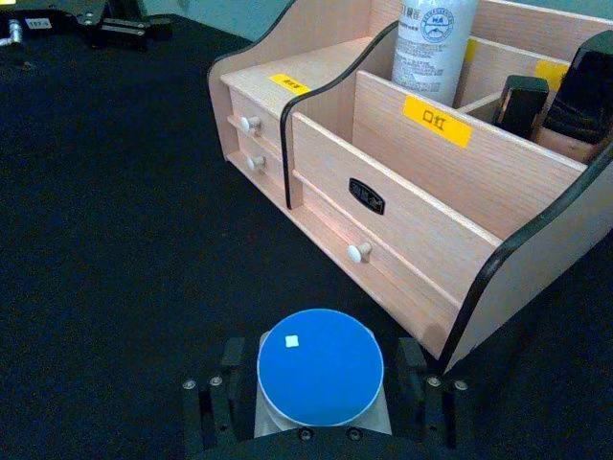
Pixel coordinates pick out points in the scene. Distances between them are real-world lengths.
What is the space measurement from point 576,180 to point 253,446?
0.543 ft

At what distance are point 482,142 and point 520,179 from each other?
0.029 m

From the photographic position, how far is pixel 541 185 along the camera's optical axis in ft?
0.620

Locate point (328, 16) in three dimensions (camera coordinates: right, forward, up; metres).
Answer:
(0.022, 0.354, 0.202)

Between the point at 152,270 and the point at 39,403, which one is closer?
the point at 39,403

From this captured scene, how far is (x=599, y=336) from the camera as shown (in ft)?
0.742

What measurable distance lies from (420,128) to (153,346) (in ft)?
0.707

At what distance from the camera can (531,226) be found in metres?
0.155

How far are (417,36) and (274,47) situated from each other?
0.154 m

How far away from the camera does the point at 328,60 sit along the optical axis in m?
0.344

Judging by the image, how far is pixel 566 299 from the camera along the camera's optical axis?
0.246m

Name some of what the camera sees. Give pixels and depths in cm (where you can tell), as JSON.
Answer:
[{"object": "tiered storage box", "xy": [402, 205], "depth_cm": 19.8}, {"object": "facial cleanser", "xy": [436, 43], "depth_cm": 22.5}, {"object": "watermelon frost", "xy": [321, 368]}]

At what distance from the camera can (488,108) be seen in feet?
0.785

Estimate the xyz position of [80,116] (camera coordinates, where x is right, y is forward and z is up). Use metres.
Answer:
(-0.277, 0.463, 0.141)

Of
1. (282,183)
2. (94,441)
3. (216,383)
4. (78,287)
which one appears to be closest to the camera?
(216,383)

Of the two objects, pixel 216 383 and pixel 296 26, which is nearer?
pixel 216 383

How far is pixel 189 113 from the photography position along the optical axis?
46.2 cm

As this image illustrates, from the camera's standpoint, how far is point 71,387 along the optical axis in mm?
214
